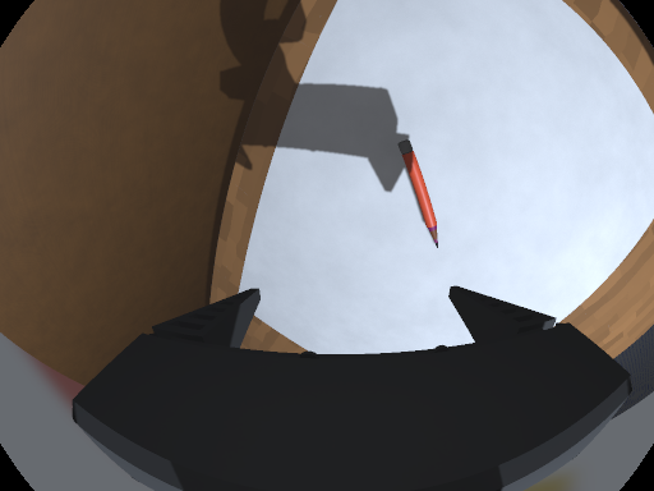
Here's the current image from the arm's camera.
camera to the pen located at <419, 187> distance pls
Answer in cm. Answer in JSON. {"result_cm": 16.9}
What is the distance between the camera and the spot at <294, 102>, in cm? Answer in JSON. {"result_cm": 18.0}
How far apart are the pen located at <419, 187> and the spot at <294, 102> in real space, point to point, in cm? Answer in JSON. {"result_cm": 12.7}
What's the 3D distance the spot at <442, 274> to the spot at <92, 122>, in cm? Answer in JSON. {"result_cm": 58.3}
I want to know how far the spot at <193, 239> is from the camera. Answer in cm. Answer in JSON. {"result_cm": 84.5}
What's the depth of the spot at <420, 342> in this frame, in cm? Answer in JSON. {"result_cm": 26.4}
